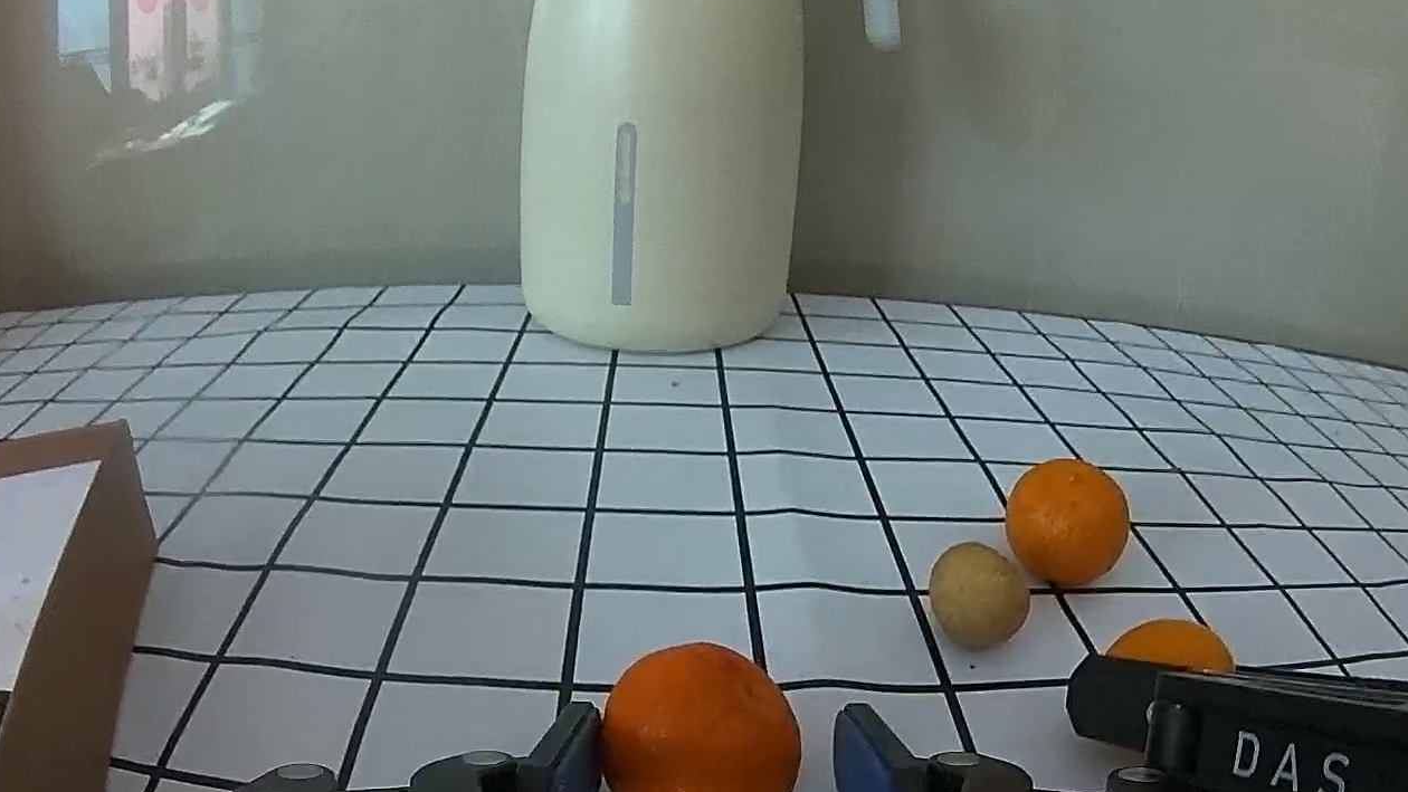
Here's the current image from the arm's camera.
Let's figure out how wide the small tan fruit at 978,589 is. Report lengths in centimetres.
2.8 centimetres
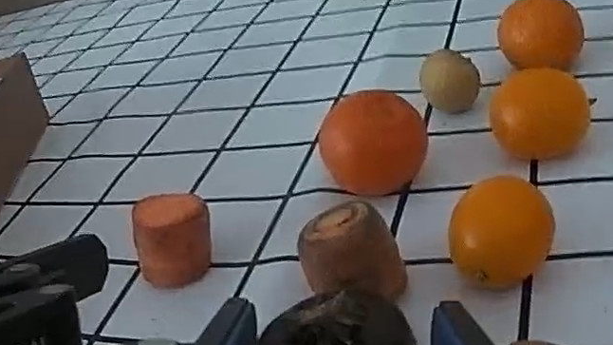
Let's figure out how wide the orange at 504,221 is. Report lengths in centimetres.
3.0 centimetres
